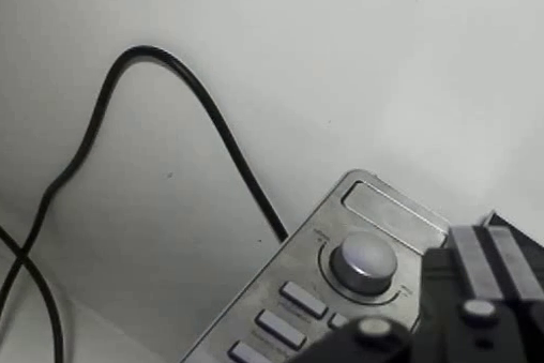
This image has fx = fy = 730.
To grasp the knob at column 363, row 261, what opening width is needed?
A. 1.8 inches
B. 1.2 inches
B. 1.2 inches
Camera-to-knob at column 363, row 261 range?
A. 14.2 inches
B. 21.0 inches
A. 14.2 inches
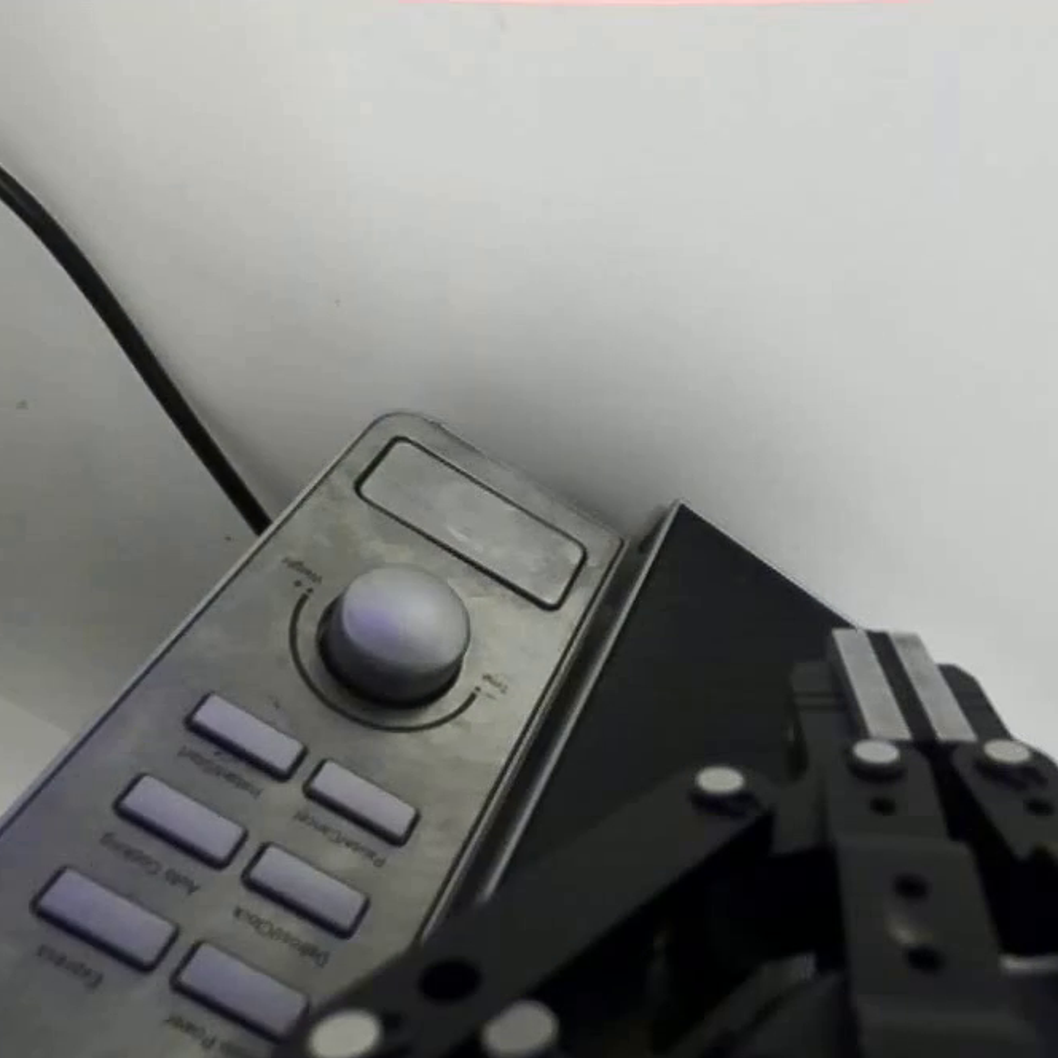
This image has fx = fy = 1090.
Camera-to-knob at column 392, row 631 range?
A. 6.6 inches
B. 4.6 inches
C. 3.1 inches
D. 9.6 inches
D. 9.6 inches
